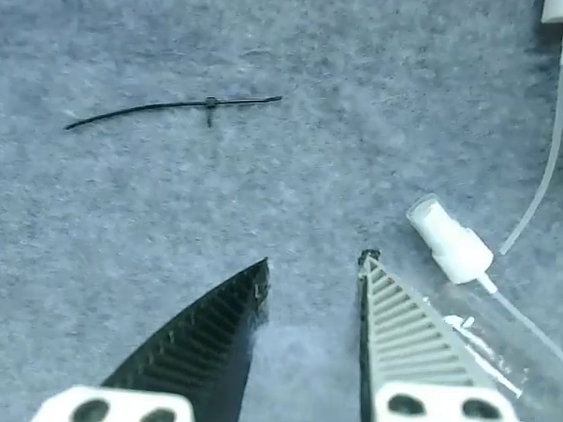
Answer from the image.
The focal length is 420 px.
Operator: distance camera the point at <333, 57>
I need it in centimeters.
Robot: 19 cm
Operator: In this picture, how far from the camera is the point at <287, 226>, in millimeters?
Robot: 221 mm
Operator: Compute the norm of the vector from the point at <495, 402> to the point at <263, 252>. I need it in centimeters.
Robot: 16 cm
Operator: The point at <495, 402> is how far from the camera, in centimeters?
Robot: 7 cm
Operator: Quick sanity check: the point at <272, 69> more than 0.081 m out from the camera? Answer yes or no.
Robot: Yes
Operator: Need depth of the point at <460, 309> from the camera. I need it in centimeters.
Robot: 23 cm
